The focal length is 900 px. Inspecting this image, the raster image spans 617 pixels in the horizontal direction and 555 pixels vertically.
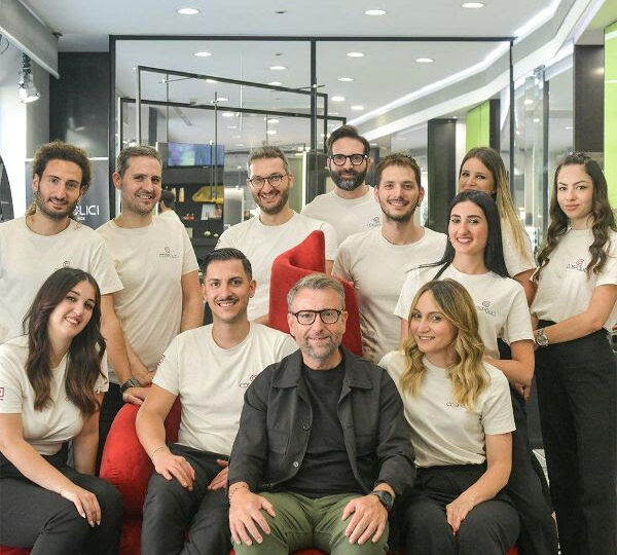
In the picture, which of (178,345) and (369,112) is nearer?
(178,345)

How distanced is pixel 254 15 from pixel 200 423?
5.68 meters

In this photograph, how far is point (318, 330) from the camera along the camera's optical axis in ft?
9.63

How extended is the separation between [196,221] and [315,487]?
16.4 feet

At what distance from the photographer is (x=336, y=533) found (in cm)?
275

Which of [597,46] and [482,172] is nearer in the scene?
[482,172]

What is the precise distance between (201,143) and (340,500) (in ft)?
17.3

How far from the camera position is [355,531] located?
8.75 ft

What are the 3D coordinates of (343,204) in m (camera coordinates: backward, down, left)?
(-4.27, -0.35, -0.17)

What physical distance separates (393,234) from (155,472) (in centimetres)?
134

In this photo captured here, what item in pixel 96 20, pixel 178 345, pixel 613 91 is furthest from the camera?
pixel 96 20

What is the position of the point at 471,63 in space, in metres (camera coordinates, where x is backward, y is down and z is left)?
(-9.27, -2.20, -1.67)

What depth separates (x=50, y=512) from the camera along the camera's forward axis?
2879 mm

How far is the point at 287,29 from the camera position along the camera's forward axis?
343 inches

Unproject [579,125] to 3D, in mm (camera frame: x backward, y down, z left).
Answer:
(-7641, -1283, -2292)

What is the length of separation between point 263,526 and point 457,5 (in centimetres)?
603

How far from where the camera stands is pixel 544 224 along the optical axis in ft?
26.7

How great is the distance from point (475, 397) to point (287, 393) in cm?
63

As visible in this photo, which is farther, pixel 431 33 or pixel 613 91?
pixel 431 33

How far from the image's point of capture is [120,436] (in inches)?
126

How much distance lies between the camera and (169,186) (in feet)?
24.9

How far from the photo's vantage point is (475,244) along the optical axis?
327 cm

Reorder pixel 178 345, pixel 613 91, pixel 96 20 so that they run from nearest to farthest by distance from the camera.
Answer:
pixel 178 345 < pixel 613 91 < pixel 96 20
